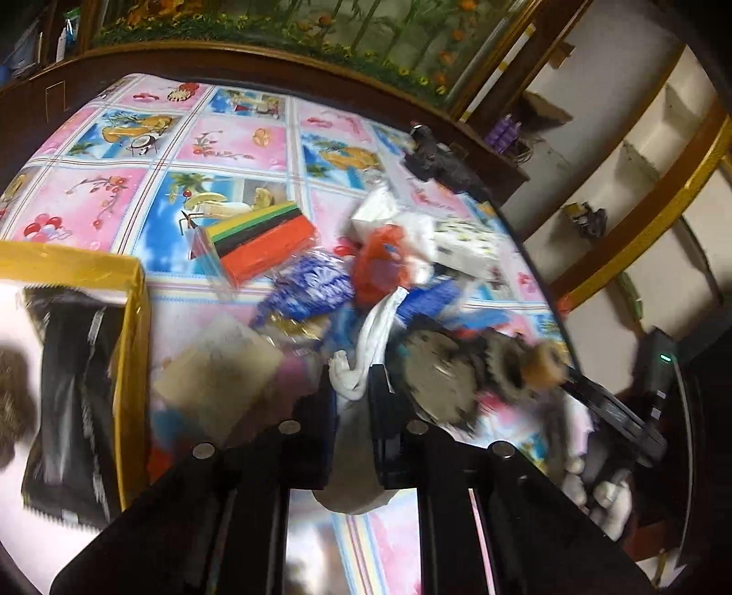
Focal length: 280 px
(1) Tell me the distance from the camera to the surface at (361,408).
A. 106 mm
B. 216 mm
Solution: A
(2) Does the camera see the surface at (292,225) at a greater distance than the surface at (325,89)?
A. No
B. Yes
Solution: A
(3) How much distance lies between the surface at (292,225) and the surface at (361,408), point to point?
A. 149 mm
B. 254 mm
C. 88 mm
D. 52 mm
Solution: A
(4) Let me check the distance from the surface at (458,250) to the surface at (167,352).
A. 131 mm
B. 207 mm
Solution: B
